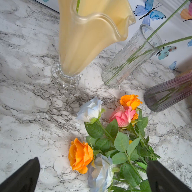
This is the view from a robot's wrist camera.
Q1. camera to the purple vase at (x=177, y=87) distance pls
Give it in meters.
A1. approx. 0.394 m

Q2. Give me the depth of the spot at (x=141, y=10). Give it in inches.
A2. approx. 18.9 in

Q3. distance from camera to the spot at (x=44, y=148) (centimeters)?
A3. approx. 26.4 cm

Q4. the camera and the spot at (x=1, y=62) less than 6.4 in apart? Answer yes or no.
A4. no

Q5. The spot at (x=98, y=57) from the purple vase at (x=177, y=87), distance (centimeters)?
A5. approx. 29.4 cm

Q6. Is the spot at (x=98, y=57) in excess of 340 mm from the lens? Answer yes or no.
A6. yes

